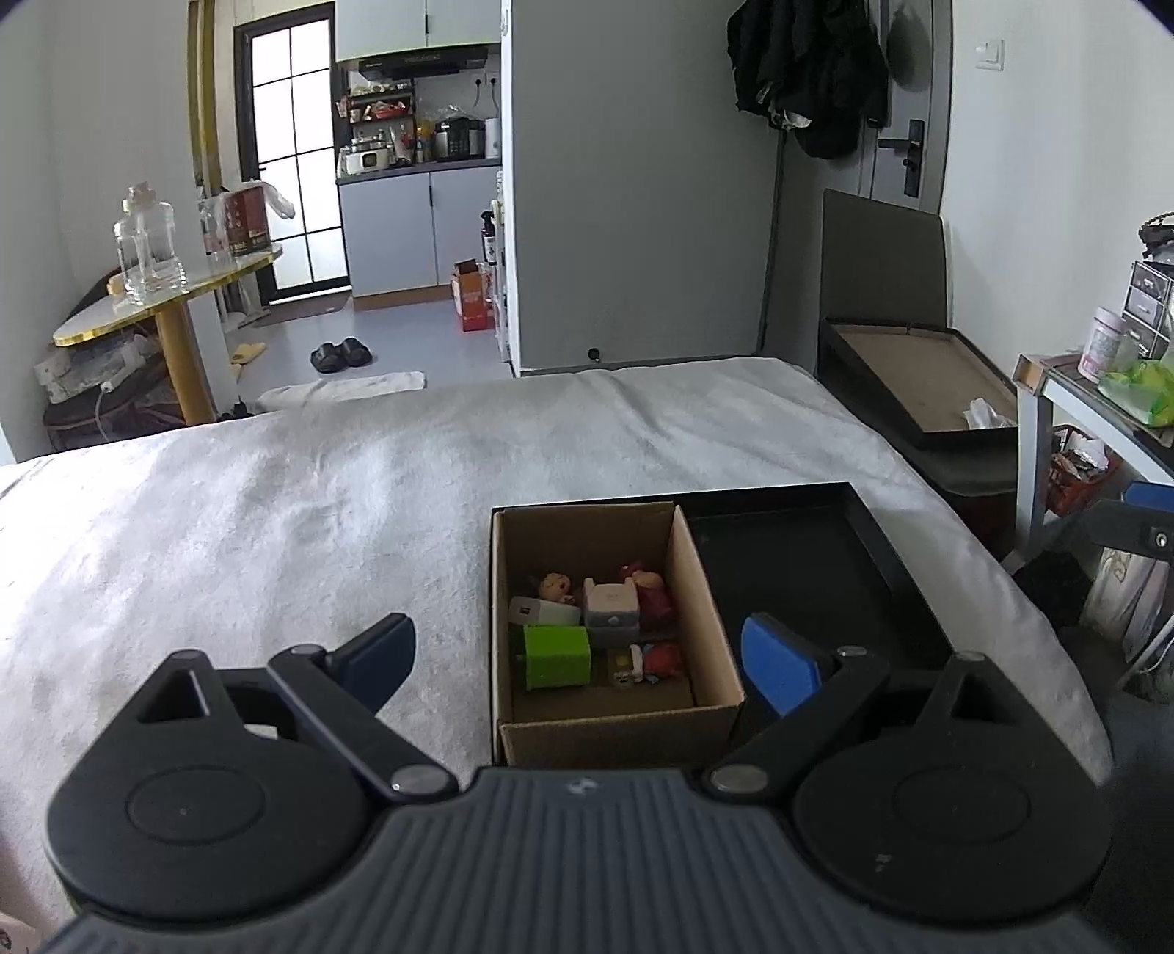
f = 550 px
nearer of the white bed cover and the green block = The green block
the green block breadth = 0.049 meters
